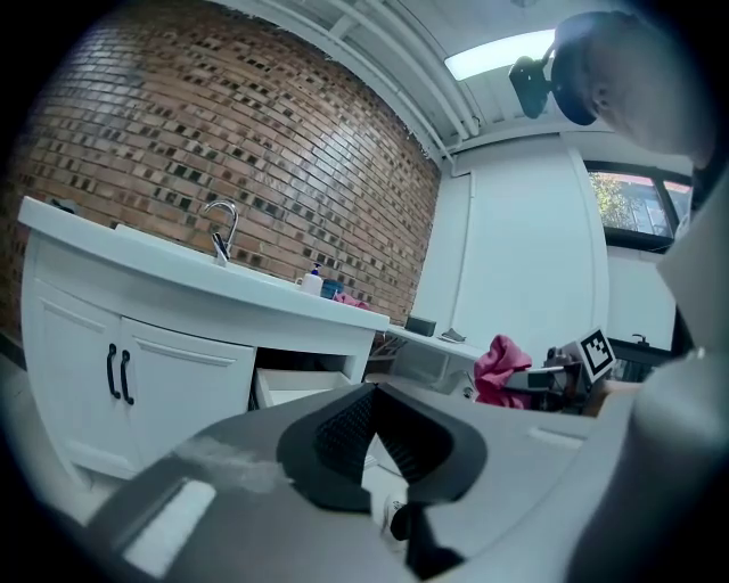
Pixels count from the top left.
(1) Estimate, in the real 3D scene, the distance from pixel (419, 315) to pixel (272, 181). I need it in inches. A rough figure will do.
Solution: Approximately 53 inches.
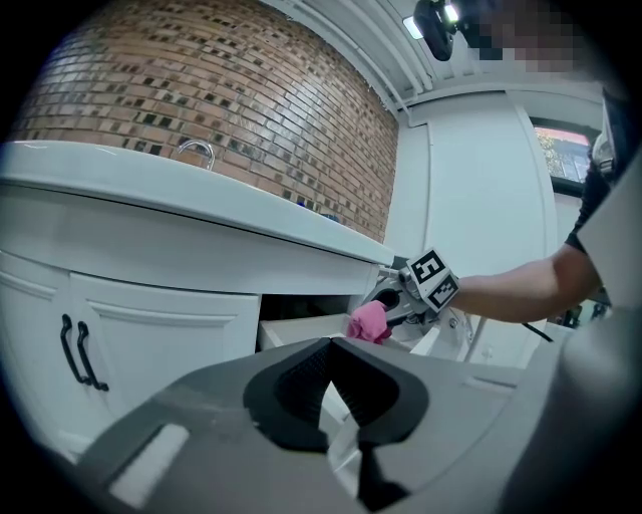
(2) Estimate, in the real 3D scene, the distance from pixel (423, 311) to pixel (414, 160). I need it in inches. A rough figure will do.
Solution: Approximately 62 inches.
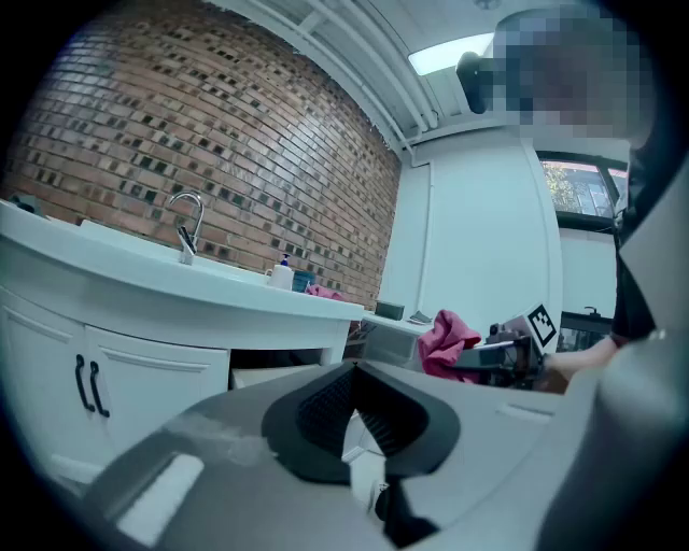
(3) Estimate, in the real 3D scene, the distance from pixel (478, 354) to pixel (216, 181). I need it in inches. A rough figure will do.
Solution: Approximately 38 inches.
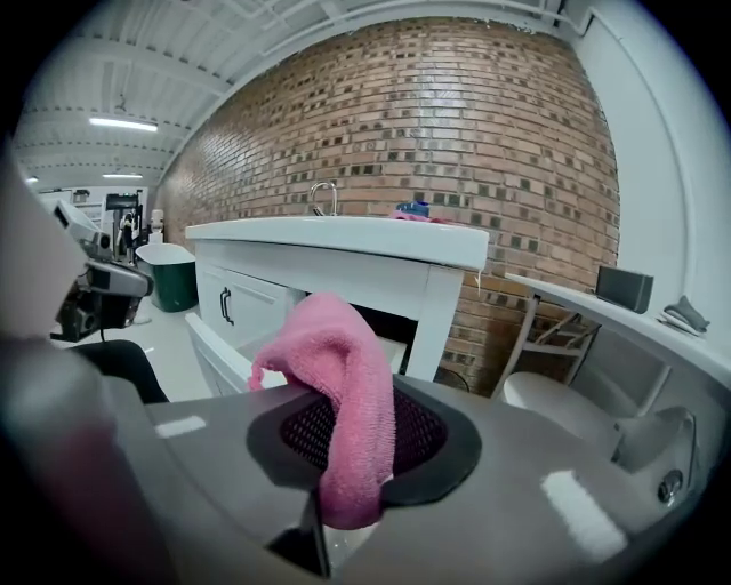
(4) Estimate, in the real 3D scene, the distance from pixel (440, 216) to pixel (226, 173). I need it in inches. A rough figure will do.
Solution: Approximately 70 inches.
